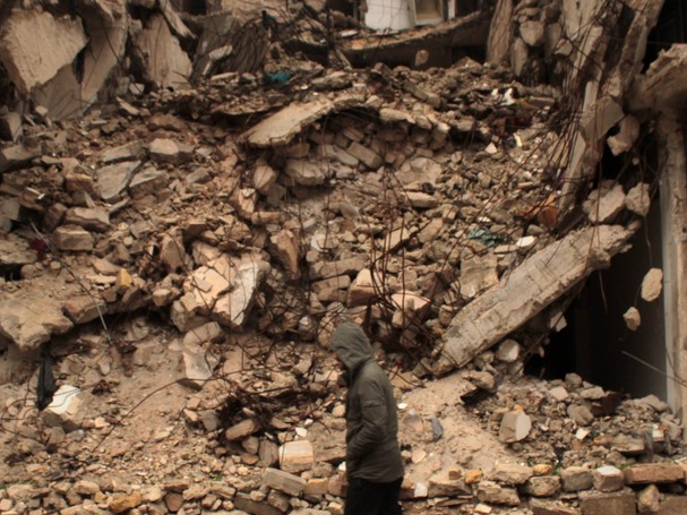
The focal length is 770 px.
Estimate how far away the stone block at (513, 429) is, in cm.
586.7
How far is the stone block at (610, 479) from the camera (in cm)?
527.3
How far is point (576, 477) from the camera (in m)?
5.332
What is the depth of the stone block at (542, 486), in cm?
531.2
